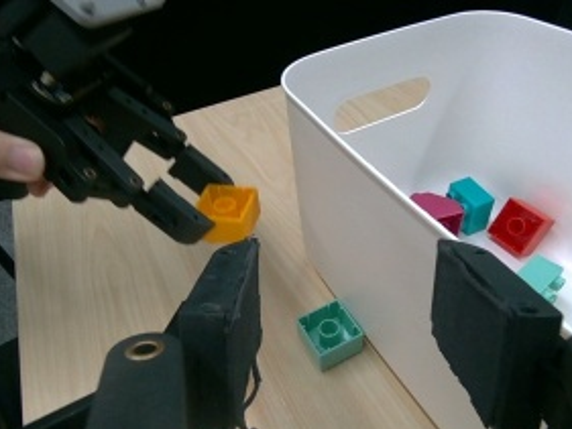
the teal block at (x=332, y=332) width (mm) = 35
